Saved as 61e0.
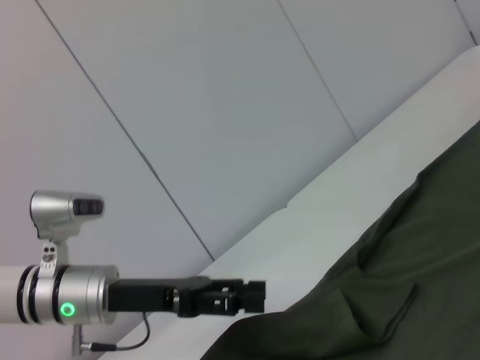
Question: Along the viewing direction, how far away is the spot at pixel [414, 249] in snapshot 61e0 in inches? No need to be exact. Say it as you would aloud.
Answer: twenty-two inches

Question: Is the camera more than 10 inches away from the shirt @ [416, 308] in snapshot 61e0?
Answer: yes

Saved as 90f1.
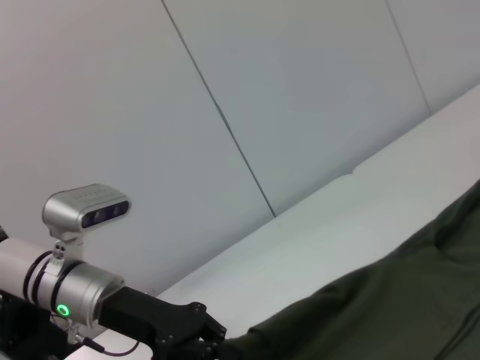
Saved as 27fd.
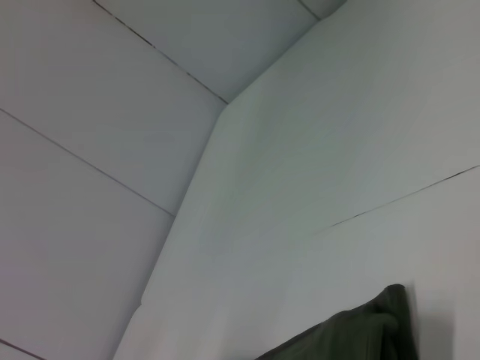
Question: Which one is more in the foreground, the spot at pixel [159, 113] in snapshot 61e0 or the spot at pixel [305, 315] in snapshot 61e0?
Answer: the spot at pixel [305, 315] in snapshot 61e0

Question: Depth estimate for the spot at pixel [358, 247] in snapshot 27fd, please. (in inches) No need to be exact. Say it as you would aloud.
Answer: eighteen inches

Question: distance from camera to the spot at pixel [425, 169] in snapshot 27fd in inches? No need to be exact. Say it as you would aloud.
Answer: seventeen inches

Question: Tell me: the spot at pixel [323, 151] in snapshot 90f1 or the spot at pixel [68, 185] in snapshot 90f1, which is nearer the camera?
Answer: the spot at pixel [68, 185] in snapshot 90f1

